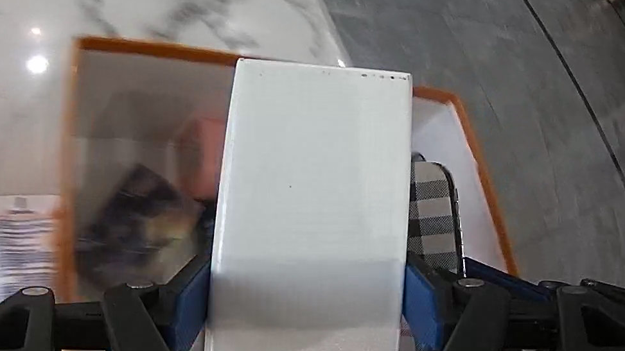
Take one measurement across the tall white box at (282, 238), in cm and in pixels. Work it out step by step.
Real size ~ 5.5 cm
Edge pixels: (215, 233), (405, 249)
Size in the image = sqrt((405 - 215)**2 + (249 - 233)**2) = 191 px
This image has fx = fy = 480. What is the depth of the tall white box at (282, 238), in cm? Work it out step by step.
Distance = focal length * real size / size in the image = 480 * 5.5 / 191 = 13.8 cm
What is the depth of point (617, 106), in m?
2.126
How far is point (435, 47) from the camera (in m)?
1.406
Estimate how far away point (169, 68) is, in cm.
27.7
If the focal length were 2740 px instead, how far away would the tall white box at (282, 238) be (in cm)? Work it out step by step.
Distance = focal length * real size / size in the image = 2740 * 5.5 / 191 = 78.9 cm
